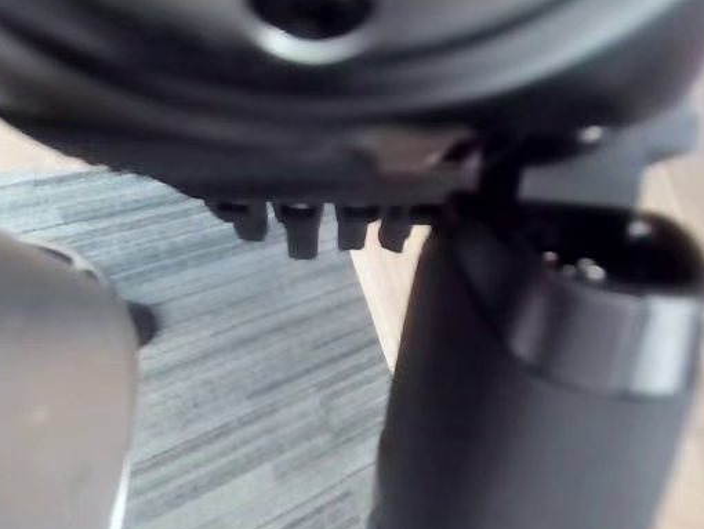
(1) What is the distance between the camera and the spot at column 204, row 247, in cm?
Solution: 59.7cm
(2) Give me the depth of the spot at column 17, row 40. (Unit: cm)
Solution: 4.3cm
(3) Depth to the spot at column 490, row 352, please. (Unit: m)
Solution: 0.047m
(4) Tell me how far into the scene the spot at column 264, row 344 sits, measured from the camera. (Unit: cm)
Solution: 60.9cm
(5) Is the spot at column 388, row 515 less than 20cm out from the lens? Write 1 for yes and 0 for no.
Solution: 1
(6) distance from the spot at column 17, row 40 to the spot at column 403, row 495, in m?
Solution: 0.074m
